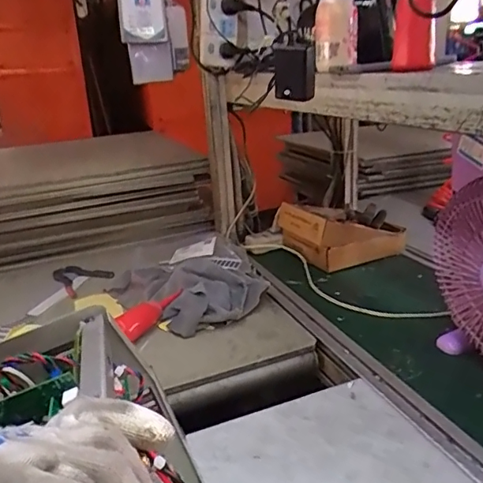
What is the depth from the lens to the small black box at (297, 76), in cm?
48.1
